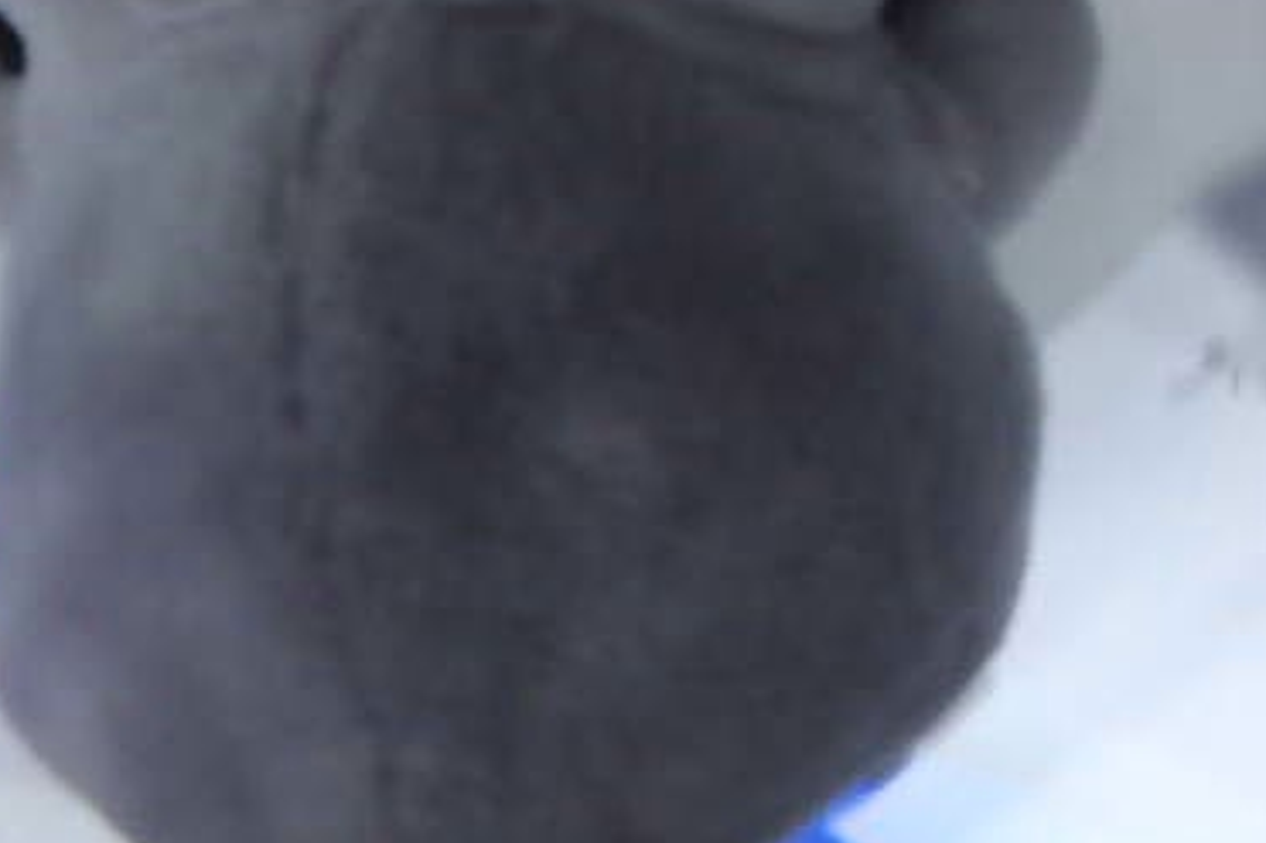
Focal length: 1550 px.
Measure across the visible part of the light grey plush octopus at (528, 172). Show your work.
True size ≈ 7.0 cm
Endpoints: (4, 240), (1087, 100)
Size in the image = √((1087 − 4)² + (240 − 100)²) = 1092 px
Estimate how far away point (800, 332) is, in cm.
7.6
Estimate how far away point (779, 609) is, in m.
0.074
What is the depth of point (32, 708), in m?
0.079
